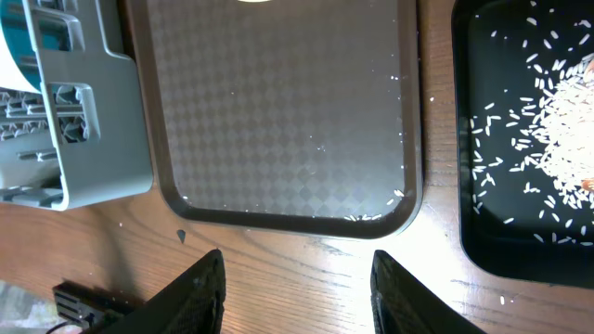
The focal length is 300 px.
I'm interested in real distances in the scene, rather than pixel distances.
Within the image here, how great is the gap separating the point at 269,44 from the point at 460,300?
272 millimetres

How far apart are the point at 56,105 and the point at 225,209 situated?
203mm

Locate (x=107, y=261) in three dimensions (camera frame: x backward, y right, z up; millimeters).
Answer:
(-490, -307, -157)

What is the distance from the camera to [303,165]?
0.284m

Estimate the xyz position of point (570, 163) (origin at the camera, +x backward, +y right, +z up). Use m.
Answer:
(-0.193, 0.179, 0.001)

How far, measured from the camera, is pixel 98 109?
336 millimetres

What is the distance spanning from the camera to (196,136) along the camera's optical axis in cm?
34.1

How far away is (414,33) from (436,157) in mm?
93

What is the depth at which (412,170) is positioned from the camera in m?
0.237

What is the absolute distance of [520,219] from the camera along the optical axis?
21.1cm

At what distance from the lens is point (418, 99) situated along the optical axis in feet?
0.733

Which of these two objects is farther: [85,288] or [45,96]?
[85,288]

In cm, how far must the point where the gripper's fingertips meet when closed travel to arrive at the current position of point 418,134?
17.3

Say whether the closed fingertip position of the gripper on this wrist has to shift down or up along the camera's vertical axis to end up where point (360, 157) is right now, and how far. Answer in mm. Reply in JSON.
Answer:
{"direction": "up", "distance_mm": 42}

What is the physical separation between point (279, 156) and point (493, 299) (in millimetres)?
212

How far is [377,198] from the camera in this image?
0.257 metres

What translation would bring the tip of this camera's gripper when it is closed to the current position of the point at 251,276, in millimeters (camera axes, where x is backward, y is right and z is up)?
(-253, -48, -94)

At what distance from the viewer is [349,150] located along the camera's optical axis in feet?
0.854

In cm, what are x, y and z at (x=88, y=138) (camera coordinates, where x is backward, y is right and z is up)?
(-33.1, -22.8, 3.0)

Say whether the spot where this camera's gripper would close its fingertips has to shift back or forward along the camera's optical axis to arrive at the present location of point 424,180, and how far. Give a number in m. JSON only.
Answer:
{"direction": "forward", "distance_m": 0.141}

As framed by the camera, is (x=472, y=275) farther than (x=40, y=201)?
No

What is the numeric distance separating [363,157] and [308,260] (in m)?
0.123

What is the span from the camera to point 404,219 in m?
0.243

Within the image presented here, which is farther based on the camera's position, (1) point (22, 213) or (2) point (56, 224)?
(1) point (22, 213)

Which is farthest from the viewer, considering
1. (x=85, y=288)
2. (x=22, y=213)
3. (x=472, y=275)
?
(x=22, y=213)

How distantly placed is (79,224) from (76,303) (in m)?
0.136

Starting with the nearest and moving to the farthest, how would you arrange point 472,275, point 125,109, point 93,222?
point 472,275 < point 125,109 < point 93,222
